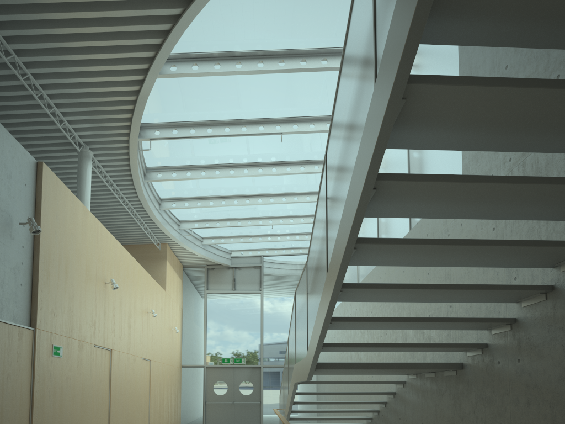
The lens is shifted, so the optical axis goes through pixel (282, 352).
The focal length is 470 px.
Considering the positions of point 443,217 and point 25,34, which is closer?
point 443,217

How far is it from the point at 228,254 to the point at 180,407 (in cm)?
557

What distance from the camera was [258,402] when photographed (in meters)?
16.4

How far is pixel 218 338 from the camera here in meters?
16.4

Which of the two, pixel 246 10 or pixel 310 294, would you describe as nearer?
pixel 310 294

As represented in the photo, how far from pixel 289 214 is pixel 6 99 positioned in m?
7.93

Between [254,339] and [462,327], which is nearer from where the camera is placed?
[462,327]

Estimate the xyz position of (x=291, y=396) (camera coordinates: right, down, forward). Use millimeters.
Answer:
(134, 641, 6875)

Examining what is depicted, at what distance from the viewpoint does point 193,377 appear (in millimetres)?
16263

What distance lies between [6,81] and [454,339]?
6.30 meters

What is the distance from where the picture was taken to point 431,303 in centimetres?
556

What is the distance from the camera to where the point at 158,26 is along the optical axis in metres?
5.20

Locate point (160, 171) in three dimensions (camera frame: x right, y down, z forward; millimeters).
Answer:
(-2558, -3775, 9812)

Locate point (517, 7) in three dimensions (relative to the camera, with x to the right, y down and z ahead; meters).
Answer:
(0.81, -1.19, 1.62)

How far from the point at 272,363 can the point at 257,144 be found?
338 inches

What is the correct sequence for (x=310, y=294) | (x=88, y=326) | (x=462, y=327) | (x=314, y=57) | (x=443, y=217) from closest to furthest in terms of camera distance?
(x=443, y=217) → (x=462, y=327) → (x=310, y=294) → (x=314, y=57) → (x=88, y=326)

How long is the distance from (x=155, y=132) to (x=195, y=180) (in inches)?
86.6

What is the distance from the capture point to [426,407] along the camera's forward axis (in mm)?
5730

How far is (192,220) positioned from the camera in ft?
43.1

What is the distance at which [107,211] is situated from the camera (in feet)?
35.2

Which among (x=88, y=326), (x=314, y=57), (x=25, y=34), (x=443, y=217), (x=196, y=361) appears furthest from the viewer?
(x=196, y=361)

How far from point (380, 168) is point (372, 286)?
221 inches

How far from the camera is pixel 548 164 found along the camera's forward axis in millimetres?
3324
